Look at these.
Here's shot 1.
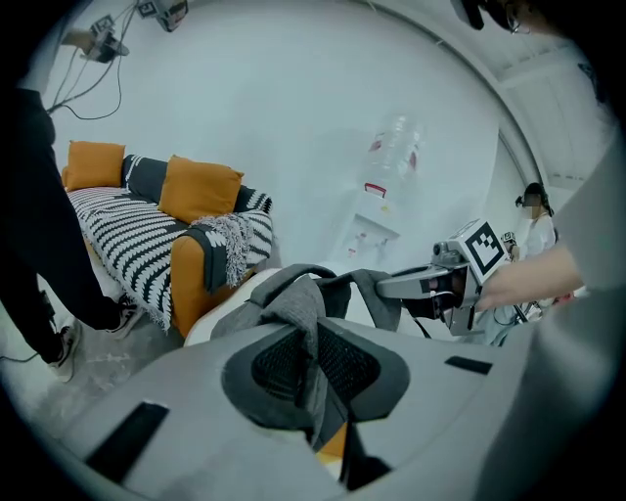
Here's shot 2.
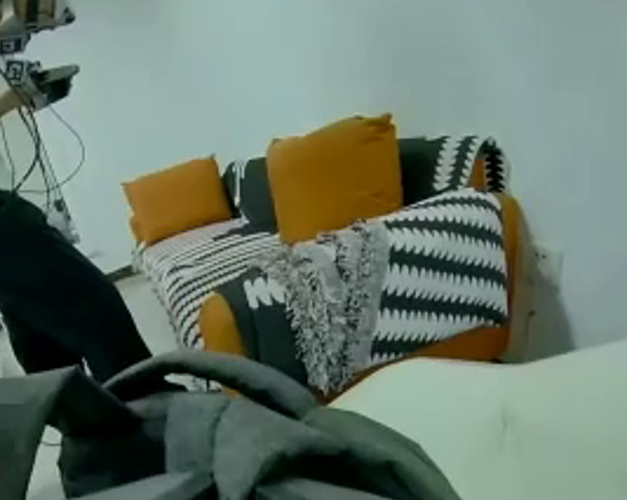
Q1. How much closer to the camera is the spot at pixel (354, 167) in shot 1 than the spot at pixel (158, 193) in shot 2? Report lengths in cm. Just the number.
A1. 71.0

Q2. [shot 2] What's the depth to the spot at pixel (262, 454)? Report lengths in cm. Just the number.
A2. 9.4

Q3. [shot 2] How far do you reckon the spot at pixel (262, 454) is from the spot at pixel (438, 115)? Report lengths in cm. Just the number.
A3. 89.3

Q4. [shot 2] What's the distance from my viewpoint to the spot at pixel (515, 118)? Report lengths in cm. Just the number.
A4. 68.7

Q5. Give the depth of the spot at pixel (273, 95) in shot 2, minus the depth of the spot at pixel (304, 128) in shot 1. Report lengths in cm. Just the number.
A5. 58.4

